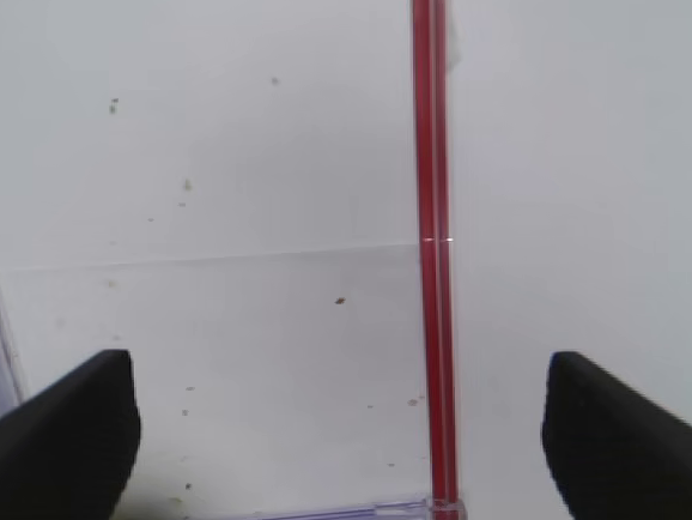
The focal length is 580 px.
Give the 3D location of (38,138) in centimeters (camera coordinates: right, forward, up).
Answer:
(-10.2, 19.3, 4.0)

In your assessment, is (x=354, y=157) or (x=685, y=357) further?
(x=685, y=357)

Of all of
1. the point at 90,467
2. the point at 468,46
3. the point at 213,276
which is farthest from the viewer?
the point at 213,276

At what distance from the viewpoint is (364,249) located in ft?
0.691

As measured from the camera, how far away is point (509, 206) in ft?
0.679

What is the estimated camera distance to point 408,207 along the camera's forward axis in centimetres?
20.6

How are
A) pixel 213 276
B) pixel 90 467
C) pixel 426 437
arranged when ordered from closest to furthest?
pixel 90 467 → pixel 213 276 → pixel 426 437

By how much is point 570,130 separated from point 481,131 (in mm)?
30

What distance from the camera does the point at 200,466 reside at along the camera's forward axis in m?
0.240

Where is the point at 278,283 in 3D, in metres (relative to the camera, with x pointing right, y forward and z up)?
(-0.025, 0.214, -0.009)

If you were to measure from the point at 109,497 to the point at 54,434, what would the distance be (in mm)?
26

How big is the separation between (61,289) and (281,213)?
0.277ft

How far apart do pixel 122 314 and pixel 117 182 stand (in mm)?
50

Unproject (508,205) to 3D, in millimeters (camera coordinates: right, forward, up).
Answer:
(57, 207, 19)

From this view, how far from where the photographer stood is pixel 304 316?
0.719 feet

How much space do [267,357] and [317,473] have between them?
5.7cm

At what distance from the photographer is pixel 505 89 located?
0.193m

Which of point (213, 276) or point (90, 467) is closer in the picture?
point (90, 467)

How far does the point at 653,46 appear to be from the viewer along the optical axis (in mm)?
190

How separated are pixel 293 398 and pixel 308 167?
9.2cm

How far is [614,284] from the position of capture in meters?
0.219

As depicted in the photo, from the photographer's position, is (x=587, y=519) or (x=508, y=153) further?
(x=508, y=153)

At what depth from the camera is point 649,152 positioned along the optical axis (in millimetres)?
202
